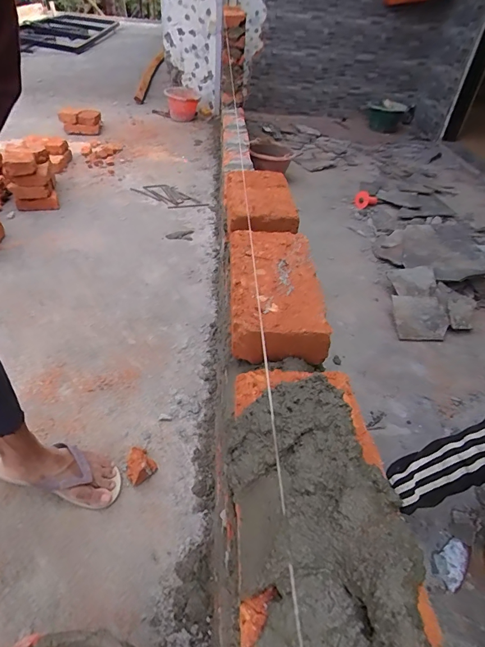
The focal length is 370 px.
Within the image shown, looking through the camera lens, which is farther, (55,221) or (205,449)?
(55,221)

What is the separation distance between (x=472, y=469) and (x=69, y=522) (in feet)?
2.312

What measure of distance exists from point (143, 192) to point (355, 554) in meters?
1.822

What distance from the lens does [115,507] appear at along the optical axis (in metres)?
0.720

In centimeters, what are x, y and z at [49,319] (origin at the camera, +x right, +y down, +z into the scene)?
(-56.3, -1.2, 109.1)

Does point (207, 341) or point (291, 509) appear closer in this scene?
point (291, 509)

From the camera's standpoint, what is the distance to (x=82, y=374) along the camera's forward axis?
3.123 ft

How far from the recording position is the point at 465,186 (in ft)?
6.809

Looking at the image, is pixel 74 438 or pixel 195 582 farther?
pixel 74 438

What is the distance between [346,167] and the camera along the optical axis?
2182 mm

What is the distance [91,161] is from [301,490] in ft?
7.147

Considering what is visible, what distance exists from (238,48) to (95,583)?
2.109 meters

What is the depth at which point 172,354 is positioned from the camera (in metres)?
1.017

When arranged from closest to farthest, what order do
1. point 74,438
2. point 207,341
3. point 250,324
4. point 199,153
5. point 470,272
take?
point 250,324
point 74,438
point 207,341
point 470,272
point 199,153

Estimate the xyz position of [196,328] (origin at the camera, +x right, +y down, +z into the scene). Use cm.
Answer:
(-13.6, 1.6, 110.2)

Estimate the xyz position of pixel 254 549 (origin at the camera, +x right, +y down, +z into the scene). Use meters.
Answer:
(0.007, 0.129, 0.214)

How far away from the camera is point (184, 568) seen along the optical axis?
65.0 centimetres

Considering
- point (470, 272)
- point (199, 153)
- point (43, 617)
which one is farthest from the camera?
point (199, 153)

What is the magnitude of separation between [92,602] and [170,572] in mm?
128

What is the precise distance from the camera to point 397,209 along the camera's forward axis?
1773 mm

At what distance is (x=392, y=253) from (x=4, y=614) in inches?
56.84

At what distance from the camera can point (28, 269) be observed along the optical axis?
4.212ft

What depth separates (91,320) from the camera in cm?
110.2
